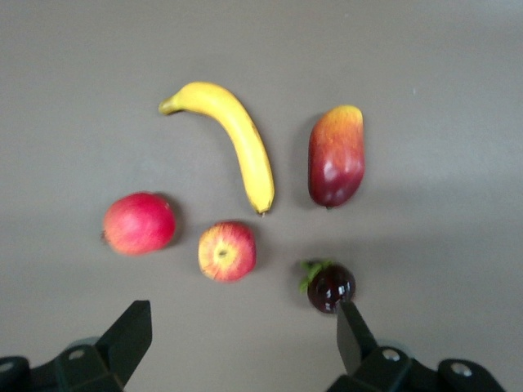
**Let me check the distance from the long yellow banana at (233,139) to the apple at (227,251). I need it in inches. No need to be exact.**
5 in

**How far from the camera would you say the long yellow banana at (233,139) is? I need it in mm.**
375 mm

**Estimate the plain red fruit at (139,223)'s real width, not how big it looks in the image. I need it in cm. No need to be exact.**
8 cm

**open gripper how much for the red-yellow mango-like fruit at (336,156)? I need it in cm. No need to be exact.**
6 cm

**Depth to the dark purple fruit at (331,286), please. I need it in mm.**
362 mm

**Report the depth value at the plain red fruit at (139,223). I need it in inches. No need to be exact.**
14 in

